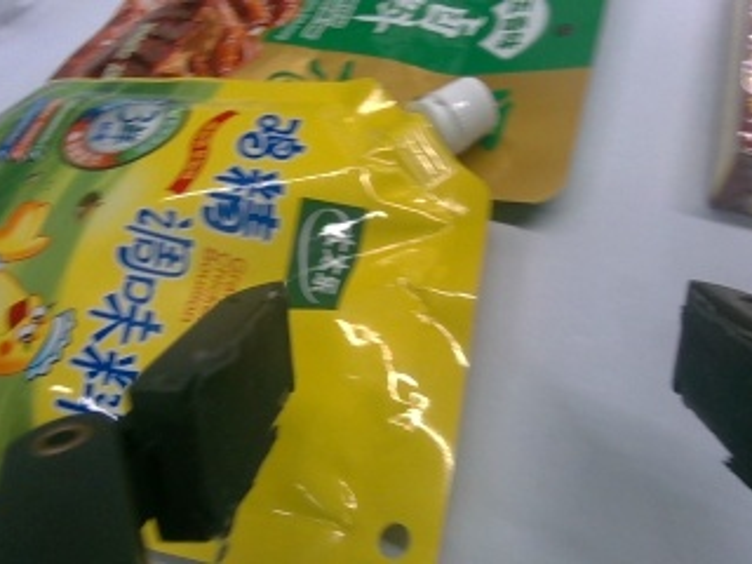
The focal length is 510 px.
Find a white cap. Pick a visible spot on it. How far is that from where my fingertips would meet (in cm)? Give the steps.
Where the fingertips would meet: at (481, 311), depth ≈ 11.2 cm
White cap: at (457, 106), depth ≈ 16.1 cm
Ahead = object depth - fingertip depth = 16.1 - 11.2 = 4.9 cm
Right of the fingertips ≈ -0.4 cm
Down from the fingertips ≈ -6.1 cm
Straight-line distance = √(ahead² + right² + down²) = √(4.9² + (-0.4)² + (-6.1)²) = 7.8 cm
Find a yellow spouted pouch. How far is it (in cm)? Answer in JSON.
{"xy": [149, 193], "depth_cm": 14.8}
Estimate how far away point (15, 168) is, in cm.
16.2
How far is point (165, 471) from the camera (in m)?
0.063
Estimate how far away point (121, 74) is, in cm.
21.0
